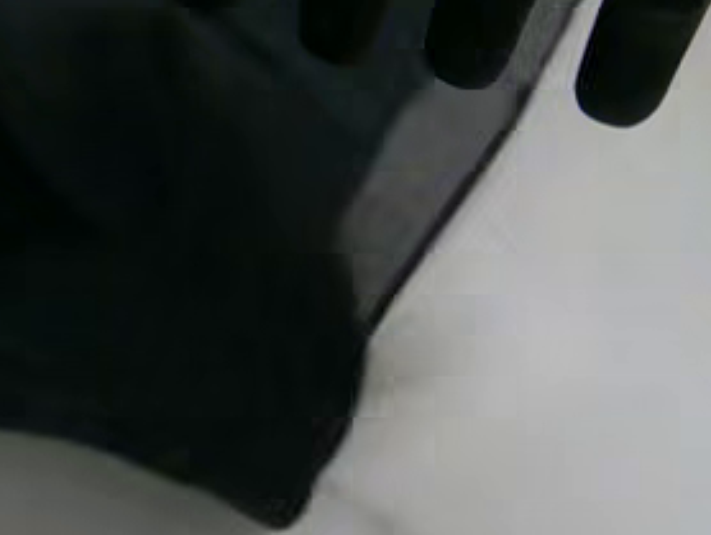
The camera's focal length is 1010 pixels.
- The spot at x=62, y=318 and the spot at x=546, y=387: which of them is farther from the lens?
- That's the spot at x=546, y=387.
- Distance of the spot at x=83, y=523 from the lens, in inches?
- Estimated at 6.7 in.
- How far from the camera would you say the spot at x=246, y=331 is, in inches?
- It's 8.5 in away.
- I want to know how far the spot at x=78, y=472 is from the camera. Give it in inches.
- It's roughly 6.8 in from the lens.
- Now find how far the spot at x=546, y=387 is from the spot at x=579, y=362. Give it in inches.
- My estimate is 0.8 in.
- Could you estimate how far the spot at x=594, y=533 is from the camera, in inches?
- Roughly 10.1 in.
